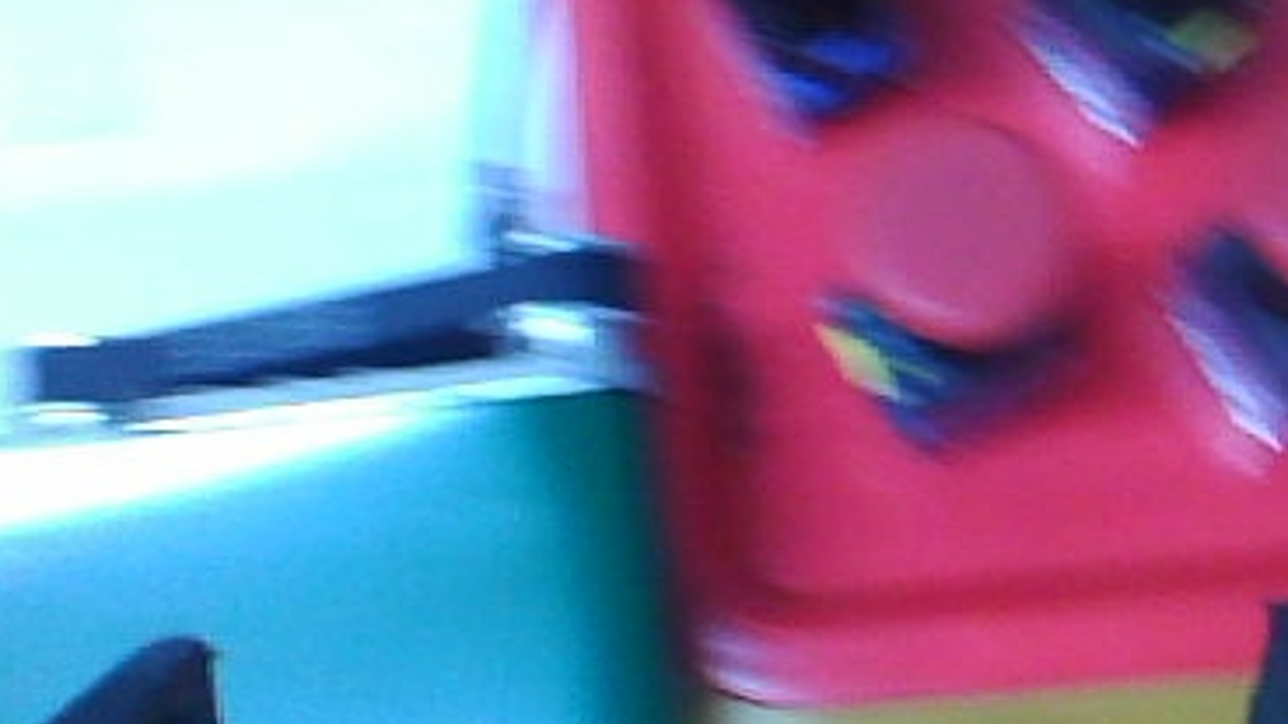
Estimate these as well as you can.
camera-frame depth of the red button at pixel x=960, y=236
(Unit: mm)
273 mm
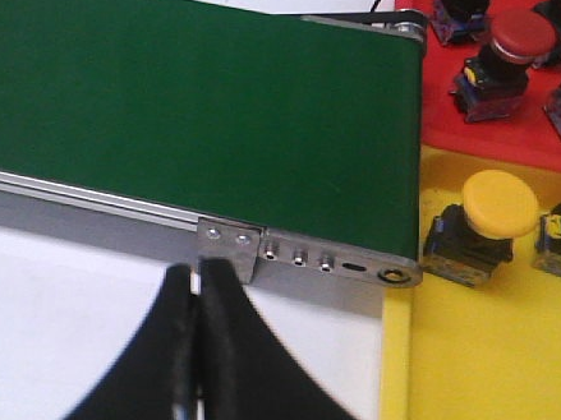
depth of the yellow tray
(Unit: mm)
347 mm
